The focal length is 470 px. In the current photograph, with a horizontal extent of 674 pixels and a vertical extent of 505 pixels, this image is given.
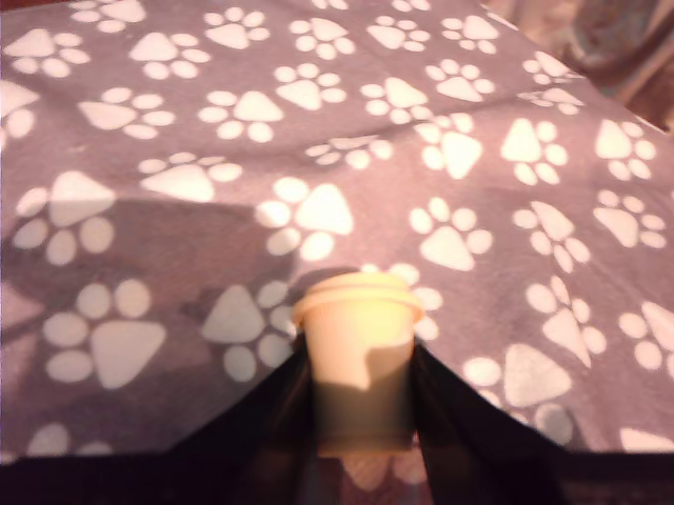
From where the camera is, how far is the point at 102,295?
0.14 meters

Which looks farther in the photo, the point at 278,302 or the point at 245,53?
the point at 245,53

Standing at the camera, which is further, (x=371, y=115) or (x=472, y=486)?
(x=371, y=115)

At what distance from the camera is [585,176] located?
21.2 cm

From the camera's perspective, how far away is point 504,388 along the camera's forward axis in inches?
5.67

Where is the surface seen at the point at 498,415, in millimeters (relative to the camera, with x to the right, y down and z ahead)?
(29, 29, 88)

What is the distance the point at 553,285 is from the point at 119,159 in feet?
0.52

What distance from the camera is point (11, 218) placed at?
0.486 feet

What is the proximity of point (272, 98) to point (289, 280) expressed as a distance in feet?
0.31

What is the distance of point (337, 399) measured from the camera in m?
0.11

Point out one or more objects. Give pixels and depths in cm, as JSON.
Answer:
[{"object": "tiny pale yellow coffee cup", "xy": [359, 348], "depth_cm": 11.5}]

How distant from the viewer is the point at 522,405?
140 millimetres

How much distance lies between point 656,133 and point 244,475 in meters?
0.25

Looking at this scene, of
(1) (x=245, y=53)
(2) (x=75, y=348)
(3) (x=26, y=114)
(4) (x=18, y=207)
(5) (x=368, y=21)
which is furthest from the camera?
(5) (x=368, y=21)

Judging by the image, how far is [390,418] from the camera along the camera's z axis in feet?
0.36

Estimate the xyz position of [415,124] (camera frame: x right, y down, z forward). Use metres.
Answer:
(0.031, -0.055, 0.196)

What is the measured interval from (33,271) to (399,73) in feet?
0.59

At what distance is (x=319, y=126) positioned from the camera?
20.1 cm
